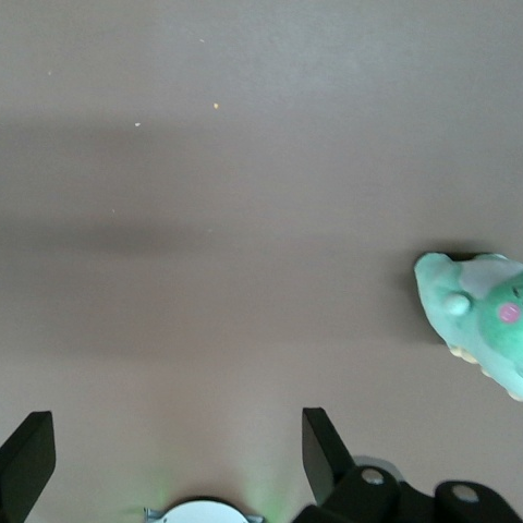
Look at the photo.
Input: How far laterally do the gripper fingers have to travel to be aligned with the pale green soft toy?
a: left: 26.6cm
b: right: 26.6cm
Output: b
Input: Would a 10cm advance of the TCP along its approach vector fall short of the pale green soft toy?
a: No
b: Yes
Output: b
